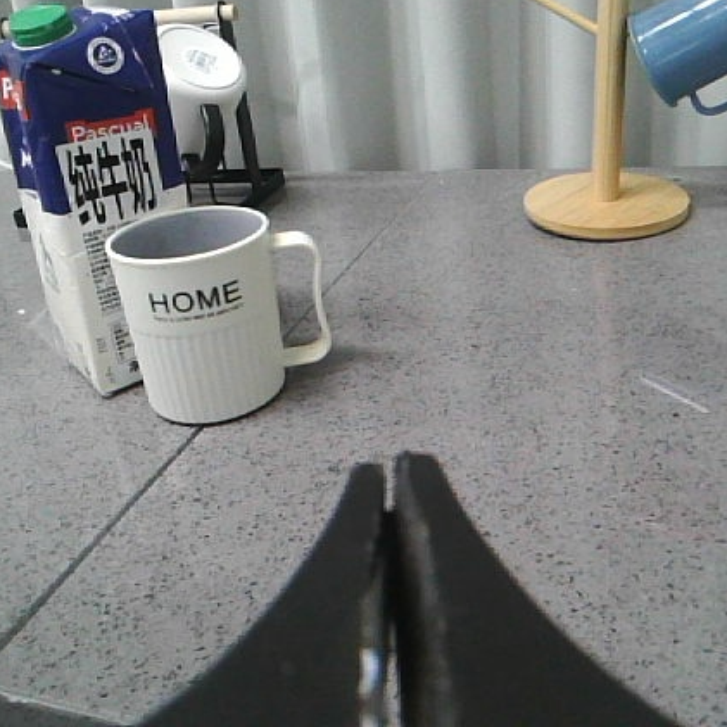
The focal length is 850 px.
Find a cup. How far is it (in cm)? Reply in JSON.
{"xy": [192, 268], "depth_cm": 41.1}
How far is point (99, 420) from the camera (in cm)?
46.9
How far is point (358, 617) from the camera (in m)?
0.076
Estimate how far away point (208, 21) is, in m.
0.716
